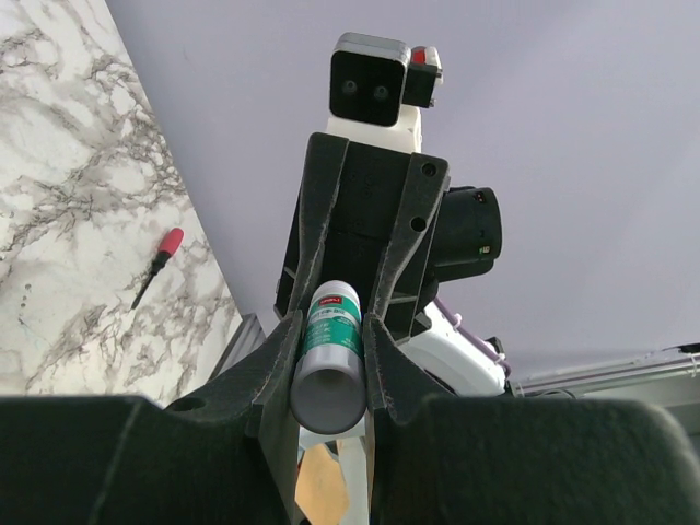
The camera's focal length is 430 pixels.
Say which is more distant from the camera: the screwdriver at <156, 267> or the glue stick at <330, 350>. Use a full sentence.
For the screwdriver at <156, 267> versus the glue stick at <330, 350>, the deeper object is the screwdriver.
